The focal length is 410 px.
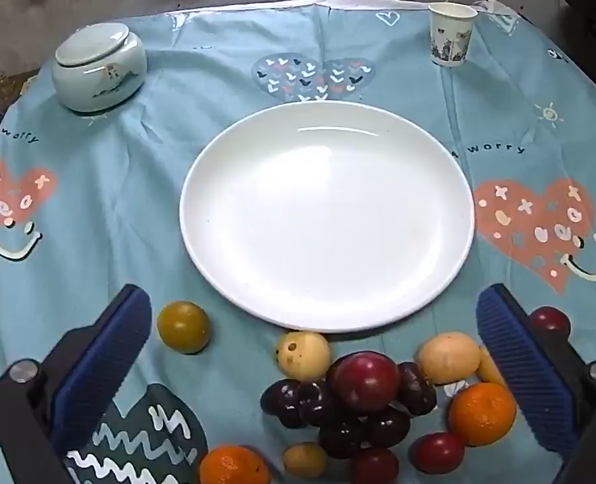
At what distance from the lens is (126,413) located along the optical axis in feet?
0.868

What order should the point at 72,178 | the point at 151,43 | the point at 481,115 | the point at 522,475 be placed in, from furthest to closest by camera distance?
the point at 151,43 → the point at 481,115 → the point at 72,178 → the point at 522,475

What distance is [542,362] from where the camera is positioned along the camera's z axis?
7.6 cm

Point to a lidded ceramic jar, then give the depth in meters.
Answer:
(100, 67), 0.424 meters

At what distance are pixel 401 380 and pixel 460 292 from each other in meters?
0.111

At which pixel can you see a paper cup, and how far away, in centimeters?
(452, 34), 47.7 centimeters

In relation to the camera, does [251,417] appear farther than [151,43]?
No

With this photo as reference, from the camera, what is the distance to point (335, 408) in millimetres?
236

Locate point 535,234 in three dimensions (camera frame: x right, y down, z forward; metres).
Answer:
(0.231, 0.001, 0.348)

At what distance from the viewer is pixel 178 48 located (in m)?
0.552

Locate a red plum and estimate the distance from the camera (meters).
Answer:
(363,380), 0.231 meters

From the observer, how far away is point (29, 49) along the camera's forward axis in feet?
3.361

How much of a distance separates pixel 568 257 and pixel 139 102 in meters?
0.533

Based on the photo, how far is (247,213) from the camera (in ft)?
1.208

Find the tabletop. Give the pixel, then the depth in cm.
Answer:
[510,97], 46.8 cm

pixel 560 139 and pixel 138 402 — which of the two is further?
pixel 560 139

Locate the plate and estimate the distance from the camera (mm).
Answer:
(327, 215), 367 mm

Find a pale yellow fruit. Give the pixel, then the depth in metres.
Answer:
[304,353], 0.265 metres

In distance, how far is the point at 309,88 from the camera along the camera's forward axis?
49.0 cm

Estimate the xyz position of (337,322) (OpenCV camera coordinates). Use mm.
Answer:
(28, 58, 284)

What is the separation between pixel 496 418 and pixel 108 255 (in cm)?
33.7

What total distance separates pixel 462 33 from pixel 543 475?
0.531 metres

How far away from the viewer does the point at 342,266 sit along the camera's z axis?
33.5 centimetres
